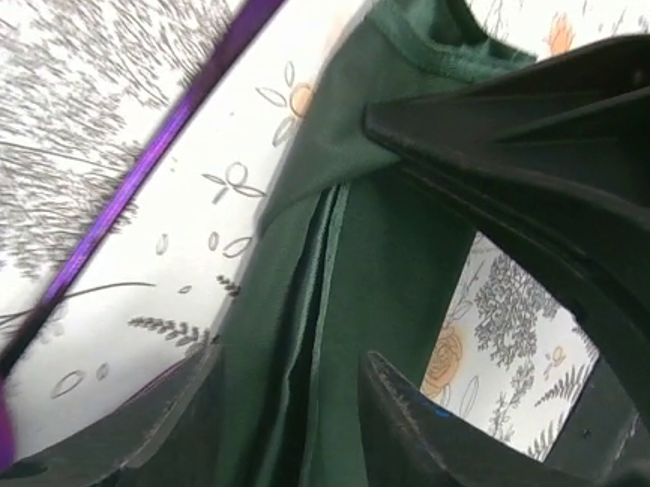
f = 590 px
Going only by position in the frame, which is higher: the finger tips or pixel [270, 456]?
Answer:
the finger tips
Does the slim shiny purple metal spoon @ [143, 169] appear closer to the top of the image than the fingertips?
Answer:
yes
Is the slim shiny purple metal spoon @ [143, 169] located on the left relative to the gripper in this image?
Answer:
yes
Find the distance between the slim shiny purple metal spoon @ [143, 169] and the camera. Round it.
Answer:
6 in
